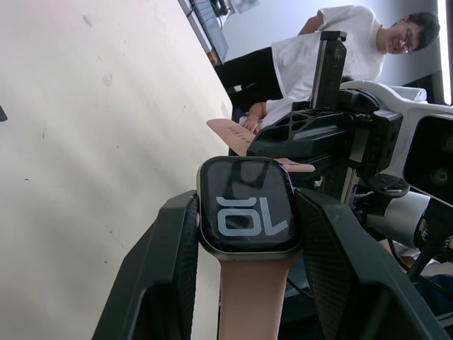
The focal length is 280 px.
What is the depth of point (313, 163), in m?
0.139
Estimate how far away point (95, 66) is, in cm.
23.5
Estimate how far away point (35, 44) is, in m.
0.180
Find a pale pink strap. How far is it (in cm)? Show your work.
Pixel: (252, 292)
Opposite edges: (221, 298), (283, 300)
Span in the image = √((283 - 221)² + (300 - 298)²) = 62 px
Actual span ≈ 2.1 cm
Depth = focal length · actual span / span in the image = 280 · 2.1 / 62 = 9.5 cm
